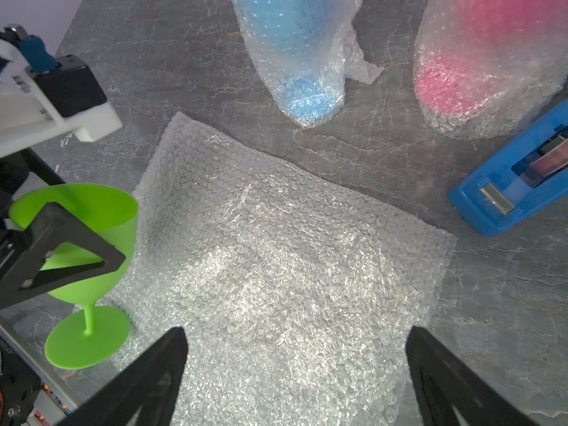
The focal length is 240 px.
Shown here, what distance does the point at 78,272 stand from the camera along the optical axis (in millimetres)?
184

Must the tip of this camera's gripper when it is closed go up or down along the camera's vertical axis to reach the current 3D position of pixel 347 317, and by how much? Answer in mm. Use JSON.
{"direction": "down", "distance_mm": 49}

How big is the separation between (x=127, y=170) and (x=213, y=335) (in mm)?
263

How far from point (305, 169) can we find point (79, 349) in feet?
0.952

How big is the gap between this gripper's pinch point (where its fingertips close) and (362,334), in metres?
0.167

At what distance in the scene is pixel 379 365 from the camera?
0.736 ft

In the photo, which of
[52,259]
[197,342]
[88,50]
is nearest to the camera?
[52,259]

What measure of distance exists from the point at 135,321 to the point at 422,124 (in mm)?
410

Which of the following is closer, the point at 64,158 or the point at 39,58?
the point at 39,58

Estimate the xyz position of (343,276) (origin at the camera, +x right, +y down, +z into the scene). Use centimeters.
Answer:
(6.3, 6.2, 24.8)

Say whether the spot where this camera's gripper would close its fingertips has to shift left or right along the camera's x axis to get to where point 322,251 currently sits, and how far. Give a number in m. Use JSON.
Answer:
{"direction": "right", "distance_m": 0.038}

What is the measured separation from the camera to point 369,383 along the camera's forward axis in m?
0.224

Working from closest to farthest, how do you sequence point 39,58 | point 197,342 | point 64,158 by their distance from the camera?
1. point 39,58
2. point 197,342
3. point 64,158

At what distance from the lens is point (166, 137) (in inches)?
14.18

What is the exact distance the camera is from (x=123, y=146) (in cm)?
38.5

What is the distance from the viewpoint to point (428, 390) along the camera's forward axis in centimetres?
8.5

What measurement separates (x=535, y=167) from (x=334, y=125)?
185mm

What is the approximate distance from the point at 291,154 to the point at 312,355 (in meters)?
0.209

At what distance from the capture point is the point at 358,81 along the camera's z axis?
11.22 inches

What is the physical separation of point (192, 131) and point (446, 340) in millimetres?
378

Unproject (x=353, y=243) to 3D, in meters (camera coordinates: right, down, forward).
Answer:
(0.074, 0.030, 0.251)

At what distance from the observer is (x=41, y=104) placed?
0.517 feet

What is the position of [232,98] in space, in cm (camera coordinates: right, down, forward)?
(-7.2, -15.1, 33.7)

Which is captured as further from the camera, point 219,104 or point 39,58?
point 219,104

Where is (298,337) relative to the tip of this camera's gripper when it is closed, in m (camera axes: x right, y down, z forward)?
(0.011, 0.072, 0.155)

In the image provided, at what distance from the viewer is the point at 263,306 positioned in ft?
0.883

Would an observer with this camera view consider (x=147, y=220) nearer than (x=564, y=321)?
No
